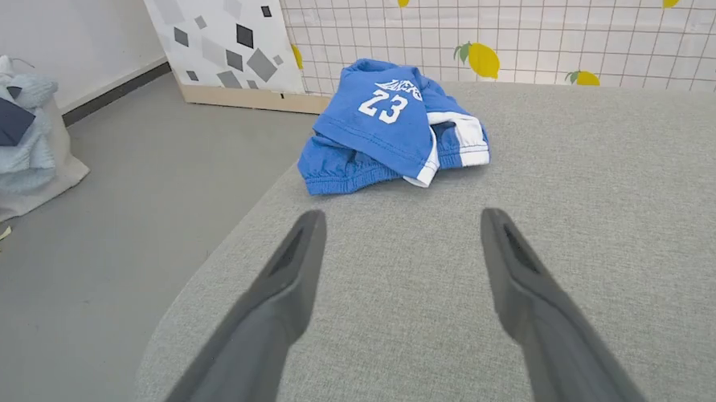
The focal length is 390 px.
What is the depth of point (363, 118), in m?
0.373
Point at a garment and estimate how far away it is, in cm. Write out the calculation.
Position in the image: (394, 129)
Endpoints: (314, 129), (472, 116)
Apparent size = sqrt((472 - 314)^2 + (129 - 116)^2) = 159 px
Real size: about 15.7 cm
Depth = focal length * real size / apparent size = 390 * 15.7 / 159 = 38.5 cm
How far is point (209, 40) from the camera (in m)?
1.276
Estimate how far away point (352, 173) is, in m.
0.373
